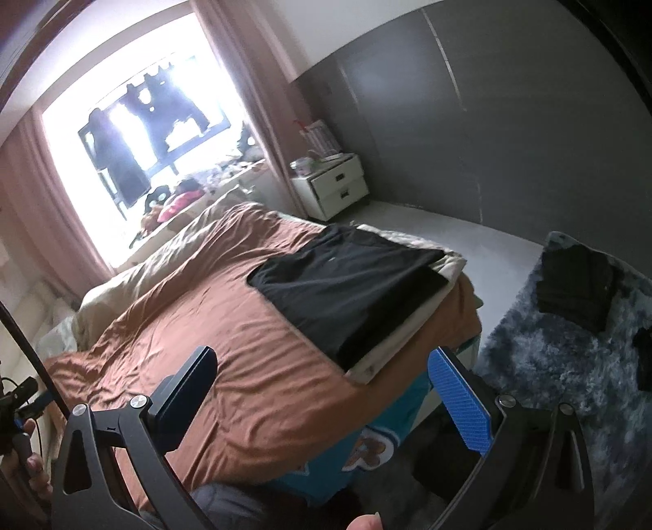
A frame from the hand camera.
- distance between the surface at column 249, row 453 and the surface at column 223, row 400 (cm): 12.3
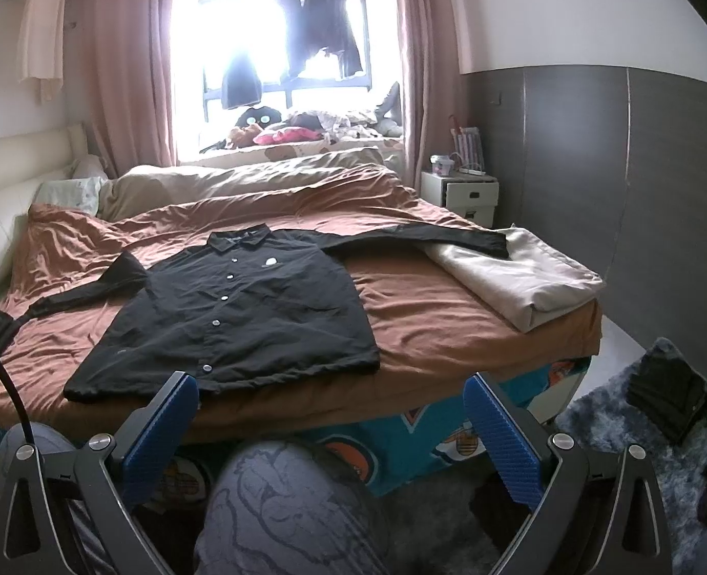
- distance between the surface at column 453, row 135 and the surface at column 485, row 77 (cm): 51.1
